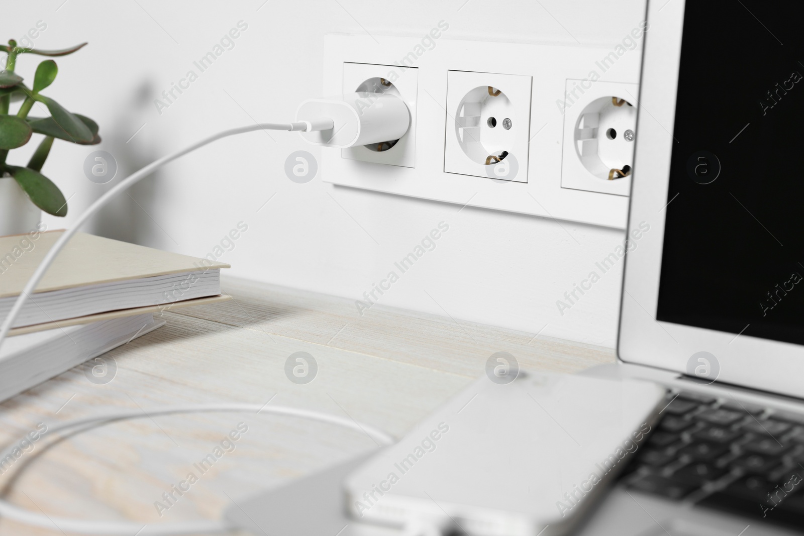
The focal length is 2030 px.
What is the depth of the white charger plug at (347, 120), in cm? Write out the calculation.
Edge pixels: (300, 135), (410, 118)
Real span ~ 6.2 cm
Span in pixels = sqrt((410 - 300)**2 + (135 - 118)**2) = 111 px
Depth = focal length * real span / span in pixels = 2030 * 6.2 / 111 = 113.4 cm
